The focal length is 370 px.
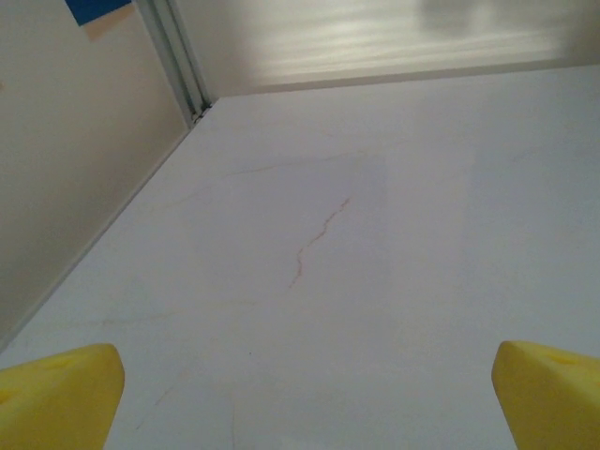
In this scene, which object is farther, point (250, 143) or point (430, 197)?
point (250, 143)

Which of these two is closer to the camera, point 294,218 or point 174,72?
point 294,218

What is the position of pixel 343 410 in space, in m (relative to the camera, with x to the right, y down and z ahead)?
(0.020, 0.087, 0.173)

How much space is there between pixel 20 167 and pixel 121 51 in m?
0.189

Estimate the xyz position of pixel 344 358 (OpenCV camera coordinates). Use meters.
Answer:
(0.023, 0.070, 0.192)

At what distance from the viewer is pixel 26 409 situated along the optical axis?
65mm

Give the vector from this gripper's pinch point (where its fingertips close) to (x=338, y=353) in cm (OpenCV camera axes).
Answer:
(1.9, 3.4, 10.1)

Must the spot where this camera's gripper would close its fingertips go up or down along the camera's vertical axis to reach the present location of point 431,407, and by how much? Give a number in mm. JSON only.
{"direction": "down", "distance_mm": 48}

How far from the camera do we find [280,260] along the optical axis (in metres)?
0.254

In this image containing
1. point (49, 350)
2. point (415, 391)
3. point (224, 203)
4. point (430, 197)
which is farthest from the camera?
point (224, 203)

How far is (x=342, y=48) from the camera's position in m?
0.463

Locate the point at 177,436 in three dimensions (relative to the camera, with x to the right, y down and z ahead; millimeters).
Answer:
(-60, 103, 177)

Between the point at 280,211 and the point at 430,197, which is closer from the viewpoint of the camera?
the point at 430,197

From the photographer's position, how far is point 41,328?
246mm

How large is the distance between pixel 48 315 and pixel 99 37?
0.296 metres

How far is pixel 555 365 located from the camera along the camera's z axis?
0.076 meters

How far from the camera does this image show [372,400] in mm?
174

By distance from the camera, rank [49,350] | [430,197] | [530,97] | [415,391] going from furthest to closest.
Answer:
[530,97] → [430,197] → [49,350] → [415,391]

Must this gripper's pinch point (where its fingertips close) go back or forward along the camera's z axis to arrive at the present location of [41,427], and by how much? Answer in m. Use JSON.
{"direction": "back", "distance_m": 0.025}

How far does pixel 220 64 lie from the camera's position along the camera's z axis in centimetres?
51.1

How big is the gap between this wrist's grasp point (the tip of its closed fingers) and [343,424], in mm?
95

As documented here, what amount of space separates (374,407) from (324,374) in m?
0.029

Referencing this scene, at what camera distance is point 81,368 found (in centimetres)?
8.0

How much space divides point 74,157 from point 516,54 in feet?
1.620

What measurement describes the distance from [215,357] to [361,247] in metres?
0.115

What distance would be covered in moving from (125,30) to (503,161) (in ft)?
1.397

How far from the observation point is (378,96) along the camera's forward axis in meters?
0.419
